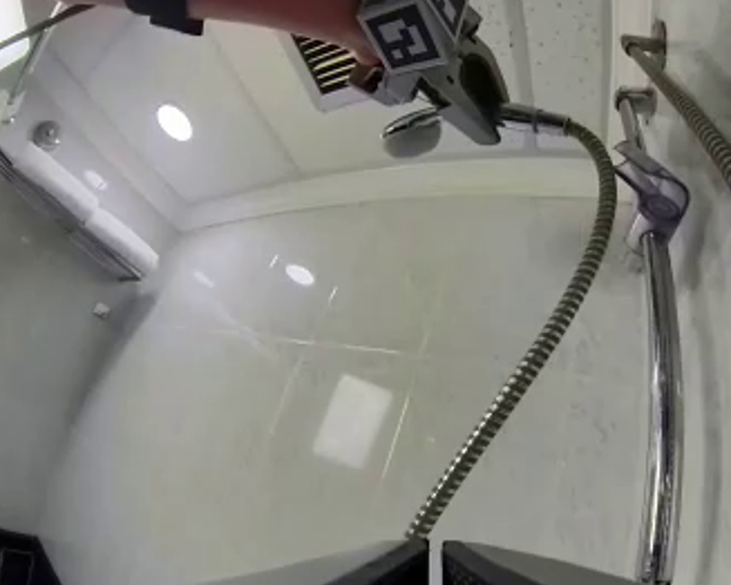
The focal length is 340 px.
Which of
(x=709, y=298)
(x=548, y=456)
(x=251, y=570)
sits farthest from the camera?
(x=251, y=570)

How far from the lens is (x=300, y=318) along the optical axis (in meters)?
0.703

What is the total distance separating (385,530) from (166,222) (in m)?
1.335

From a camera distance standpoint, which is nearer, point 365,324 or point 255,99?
point 365,324

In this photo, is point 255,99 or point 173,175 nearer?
point 255,99

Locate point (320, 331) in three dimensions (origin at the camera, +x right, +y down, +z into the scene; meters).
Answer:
(-0.086, 0.073, 0.653)

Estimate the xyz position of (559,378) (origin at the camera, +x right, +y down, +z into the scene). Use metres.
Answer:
(0.266, 0.112, 0.403)

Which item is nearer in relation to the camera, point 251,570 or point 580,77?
point 251,570

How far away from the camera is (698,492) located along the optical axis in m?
0.136

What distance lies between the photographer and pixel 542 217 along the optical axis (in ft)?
1.974

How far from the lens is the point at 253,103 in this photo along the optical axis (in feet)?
2.665

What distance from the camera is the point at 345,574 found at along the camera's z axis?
6.9 centimetres

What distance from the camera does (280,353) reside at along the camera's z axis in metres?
0.664

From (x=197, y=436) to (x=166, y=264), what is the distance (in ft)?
2.606

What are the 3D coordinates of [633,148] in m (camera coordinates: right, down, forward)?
(0.224, -0.141, 0.238)

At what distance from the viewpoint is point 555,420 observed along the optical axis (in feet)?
1.217

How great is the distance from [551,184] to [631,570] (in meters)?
0.678

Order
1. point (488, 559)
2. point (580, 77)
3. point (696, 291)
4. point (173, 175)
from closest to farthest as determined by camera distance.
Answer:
point (488, 559), point (696, 291), point (580, 77), point (173, 175)

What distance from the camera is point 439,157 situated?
740 mm

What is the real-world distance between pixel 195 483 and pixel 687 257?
826 mm

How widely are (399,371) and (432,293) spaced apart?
0.158 m

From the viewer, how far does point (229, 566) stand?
437 millimetres

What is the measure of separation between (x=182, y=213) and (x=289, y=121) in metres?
0.705
